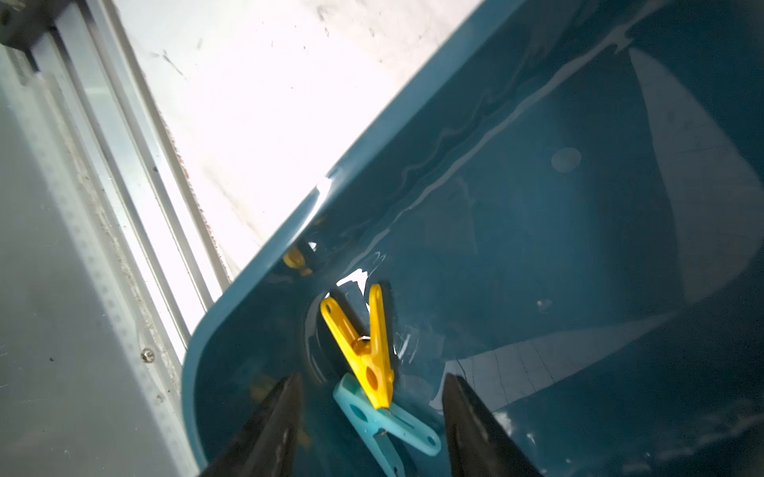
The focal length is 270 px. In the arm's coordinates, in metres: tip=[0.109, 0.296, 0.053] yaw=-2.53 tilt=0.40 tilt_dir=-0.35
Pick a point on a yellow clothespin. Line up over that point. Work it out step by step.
Yellow clothespin: at (364, 351)
Going straight down, the gripper lands at: (393, 337)
Offset right in the image ≈ -0.013 m
Offset up in the image ≈ -0.005 m
Image right, in the arm's axes = (cos(yaw), sin(yaw)) = (cos(-2.53), sin(-2.53)) = (-0.819, -0.574)
Image up, in the arm's axes = (-sin(yaw), cos(yaw)) = (0.574, -0.819)
Move = offset right × image right + offset up × image up = -0.013 × (-0.819, -0.574) + (-0.005) × (0.574, -0.819) = (0.008, 0.012) m
Goal = tip + move = (0.109, 0.296) + (0.008, 0.012) = (0.117, 0.308) m
Distance to move = √(0.008² + 0.012²) = 0.014 m
Already lined up (within 0.02 m)? 0.014 < 0.02, so yes
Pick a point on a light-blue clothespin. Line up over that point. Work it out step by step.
Light-blue clothespin: at (385, 421)
Going straight down, the gripper lands at: (393, 337)
Offset right in the image ≈ -0.003 m
Offset up in the image ≈ -0.037 m
Image right, in the arm's axes = (cos(yaw), sin(yaw)) = (cos(-2.53), sin(-2.53)) = (-0.819, -0.574)
Image up, in the arm's axes = (-sin(yaw), cos(yaw)) = (0.574, -0.819)
Move = offset right × image right + offset up × image up = -0.003 × (-0.819, -0.574) + (-0.037) × (0.574, -0.819) = (-0.019, 0.032) m
Goal = tip + move = (0.109, 0.296) + (-0.019, 0.032) = (0.090, 0.328) m
Distance to move = √((-0.019)² + 0.032²) = 0.037 m
Already lined up (within 0.02 m)? 0.037 ≥ 0.02, so no
